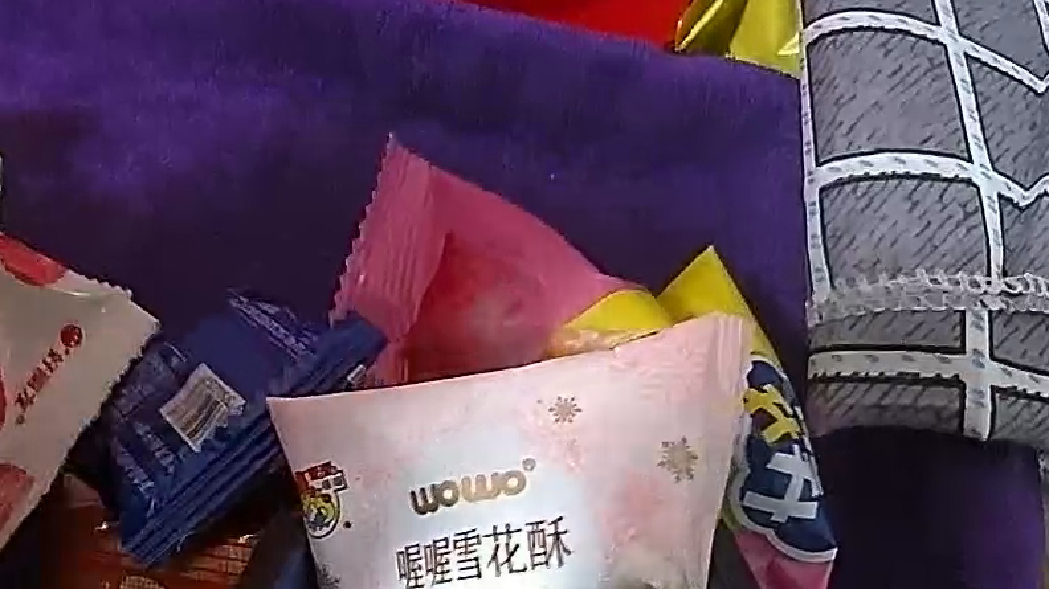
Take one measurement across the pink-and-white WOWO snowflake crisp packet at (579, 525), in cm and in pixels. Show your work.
Actual size ≈ 5.2 cm
Edge pixels: (316, 576), (726, 497)
Size in pixels = √((726 - 316)² + (576 - 497)²) = 418 px
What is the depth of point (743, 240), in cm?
18.3
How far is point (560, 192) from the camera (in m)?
0.196
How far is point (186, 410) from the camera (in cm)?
12.5
